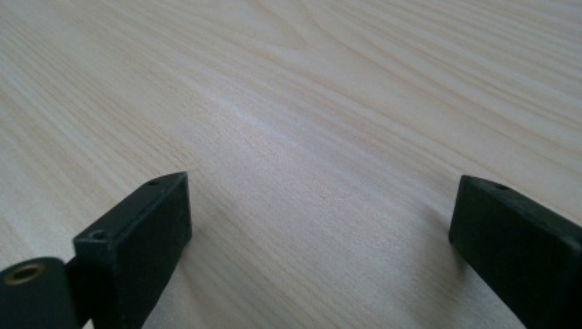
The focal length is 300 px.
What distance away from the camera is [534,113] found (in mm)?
125

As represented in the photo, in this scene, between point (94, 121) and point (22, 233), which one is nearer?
point (22, 233)

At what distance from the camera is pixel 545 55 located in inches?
5.54

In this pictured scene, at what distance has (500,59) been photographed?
14.0cm

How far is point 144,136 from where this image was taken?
0.390 feet

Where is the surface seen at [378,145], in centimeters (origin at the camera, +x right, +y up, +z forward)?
(3.4, 0.7, 11.7)

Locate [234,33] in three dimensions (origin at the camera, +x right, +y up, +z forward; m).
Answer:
(-0.028, 0.065, 0.148)

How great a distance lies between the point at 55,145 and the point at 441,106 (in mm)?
158

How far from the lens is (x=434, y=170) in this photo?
11.2 cm

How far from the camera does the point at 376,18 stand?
0.503 ft

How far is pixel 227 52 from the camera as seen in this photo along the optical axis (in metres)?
0.14

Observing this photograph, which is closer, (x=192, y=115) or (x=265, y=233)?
(x=265, y=233)

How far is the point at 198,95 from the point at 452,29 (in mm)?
129

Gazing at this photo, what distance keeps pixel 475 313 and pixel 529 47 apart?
130mm

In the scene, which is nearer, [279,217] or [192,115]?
[279,217]

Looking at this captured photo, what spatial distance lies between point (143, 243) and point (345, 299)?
0.06m

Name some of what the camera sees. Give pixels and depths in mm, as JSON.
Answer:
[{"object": "bare tabletop", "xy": [308, 103], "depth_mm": 127}]

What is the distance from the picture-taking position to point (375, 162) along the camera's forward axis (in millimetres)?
113
